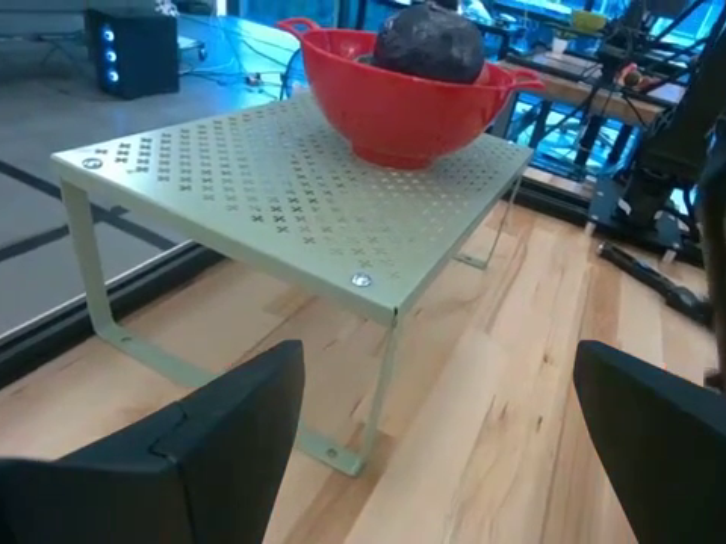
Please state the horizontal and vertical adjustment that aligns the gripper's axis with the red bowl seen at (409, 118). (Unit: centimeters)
To center the red bowl seen at (409, 118) on the tool axis, the gripper moves 0.8 cm to the left and 4.4 cm up.
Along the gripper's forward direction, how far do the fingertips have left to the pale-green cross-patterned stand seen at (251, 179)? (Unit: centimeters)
It's 19.7 cm.
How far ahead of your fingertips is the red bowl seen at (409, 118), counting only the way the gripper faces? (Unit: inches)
8.4 in along the approach axis.
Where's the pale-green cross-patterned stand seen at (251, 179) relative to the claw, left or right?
For the pale-green cross-patterned stand seen at (251, 179), it's left.
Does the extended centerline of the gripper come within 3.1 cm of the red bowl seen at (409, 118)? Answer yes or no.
no
